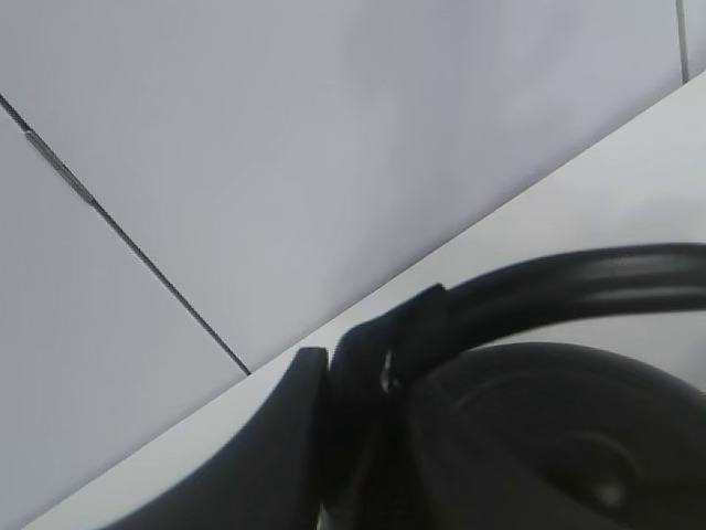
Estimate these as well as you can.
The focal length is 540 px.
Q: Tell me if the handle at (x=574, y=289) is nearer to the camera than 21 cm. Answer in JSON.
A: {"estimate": true}
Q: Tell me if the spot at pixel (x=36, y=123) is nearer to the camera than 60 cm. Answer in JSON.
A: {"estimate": true}
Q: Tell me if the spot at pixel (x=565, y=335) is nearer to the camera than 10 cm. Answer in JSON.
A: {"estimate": false}
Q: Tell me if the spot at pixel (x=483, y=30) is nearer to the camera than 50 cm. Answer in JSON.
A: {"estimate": true}
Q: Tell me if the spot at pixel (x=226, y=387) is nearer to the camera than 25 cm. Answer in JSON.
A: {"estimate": false}
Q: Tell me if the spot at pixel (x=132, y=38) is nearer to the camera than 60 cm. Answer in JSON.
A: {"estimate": true}
